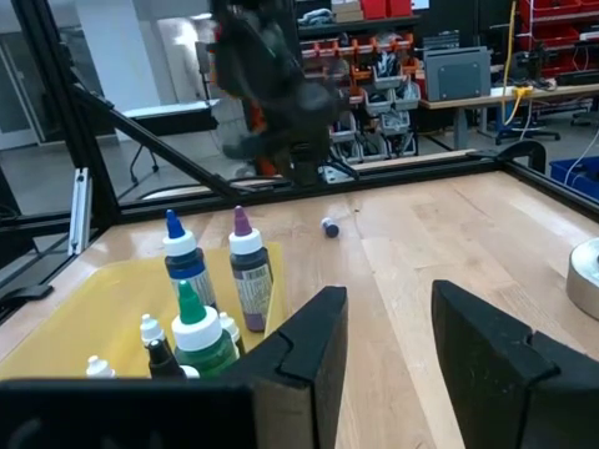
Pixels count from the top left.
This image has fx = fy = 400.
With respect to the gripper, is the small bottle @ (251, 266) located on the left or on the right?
left
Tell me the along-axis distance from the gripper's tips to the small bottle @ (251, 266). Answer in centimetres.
22.1 cm
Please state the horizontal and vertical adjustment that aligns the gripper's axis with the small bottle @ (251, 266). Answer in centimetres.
9.9 cm left, 10.0 cm down
